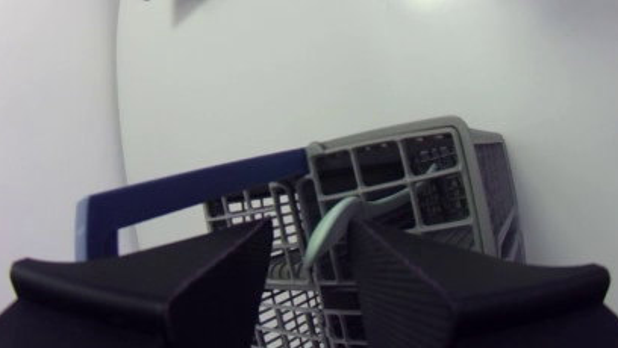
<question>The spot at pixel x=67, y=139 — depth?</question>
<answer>50.9 cm</answer>
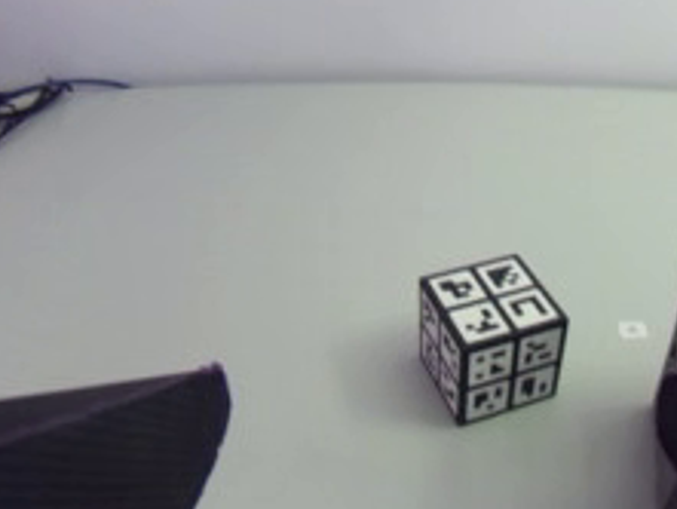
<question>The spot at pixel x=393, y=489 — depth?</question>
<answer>33.9 cm</answer>
